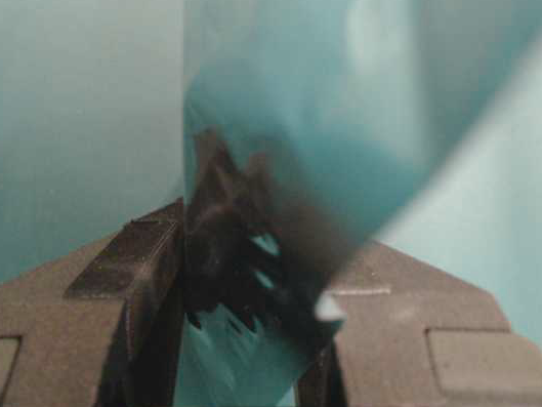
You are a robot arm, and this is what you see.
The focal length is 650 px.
Prompt: Is pixel (130, 175) out past 400 millimetres from the camera? (Y/N)
Response: N

Prompt: What's the depth of pixel (97, 157) in this frame?
Response: 183 millimetres

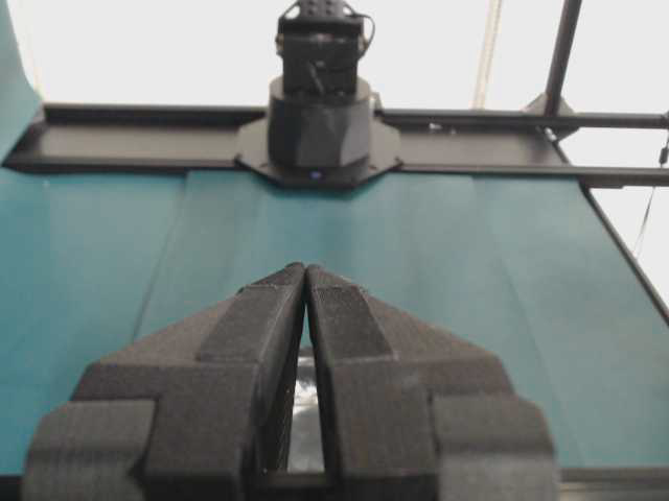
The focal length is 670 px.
Prompt: Is pixel (148, 86) out past 2000 millimetres from the camera? (Y/N)
Response: N

Prompt: What's the depth of pixel (507, 249) in this frame?
Response: 633 millimetres

